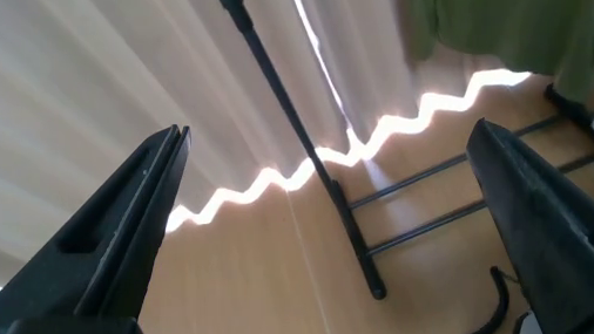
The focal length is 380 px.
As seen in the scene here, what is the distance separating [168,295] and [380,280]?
70.4cm

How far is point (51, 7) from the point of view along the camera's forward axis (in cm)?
72.6

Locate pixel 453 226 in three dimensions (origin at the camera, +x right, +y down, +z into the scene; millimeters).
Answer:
(435, 166, 1055)

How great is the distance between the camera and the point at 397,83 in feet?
3.495

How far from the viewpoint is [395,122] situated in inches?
47.00

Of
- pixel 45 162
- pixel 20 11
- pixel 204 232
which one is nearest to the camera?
pixel 20 11

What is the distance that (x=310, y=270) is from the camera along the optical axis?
1138mm

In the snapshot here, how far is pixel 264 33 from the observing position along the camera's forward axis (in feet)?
2.857

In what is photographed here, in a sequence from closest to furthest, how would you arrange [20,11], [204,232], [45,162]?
1. [20,11]
2. [45,162]
3. [204,232]

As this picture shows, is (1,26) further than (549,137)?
No

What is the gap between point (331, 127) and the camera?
3.720 ft

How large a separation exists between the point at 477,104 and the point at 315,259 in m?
0.721

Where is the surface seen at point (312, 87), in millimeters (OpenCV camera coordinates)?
(42, -213, 1009)

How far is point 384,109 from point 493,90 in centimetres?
40.0

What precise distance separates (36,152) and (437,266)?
1093 millimetres

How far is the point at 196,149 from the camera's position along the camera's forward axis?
3.656ft

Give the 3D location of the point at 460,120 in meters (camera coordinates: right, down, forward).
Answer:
(0.527, -0.151, 1.213)

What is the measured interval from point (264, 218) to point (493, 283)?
2.285ft

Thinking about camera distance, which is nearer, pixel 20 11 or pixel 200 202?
pixel 20 11

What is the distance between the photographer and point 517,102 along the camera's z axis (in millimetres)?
1179

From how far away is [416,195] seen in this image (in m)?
1.141

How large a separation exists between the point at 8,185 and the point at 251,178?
0.683 m
